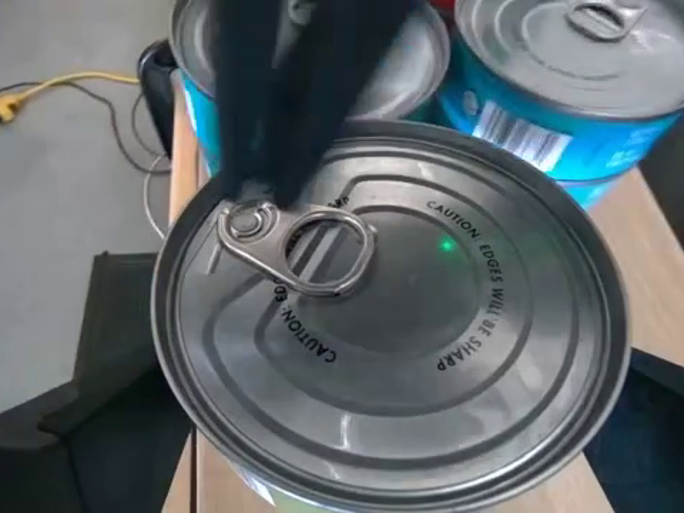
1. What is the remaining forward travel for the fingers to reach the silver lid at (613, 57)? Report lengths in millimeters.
60
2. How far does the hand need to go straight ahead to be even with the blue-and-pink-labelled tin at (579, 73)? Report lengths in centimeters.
5.3
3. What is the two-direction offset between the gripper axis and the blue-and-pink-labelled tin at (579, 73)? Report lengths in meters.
0.063 to the right, 0.061 up
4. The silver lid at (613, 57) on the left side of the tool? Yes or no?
No
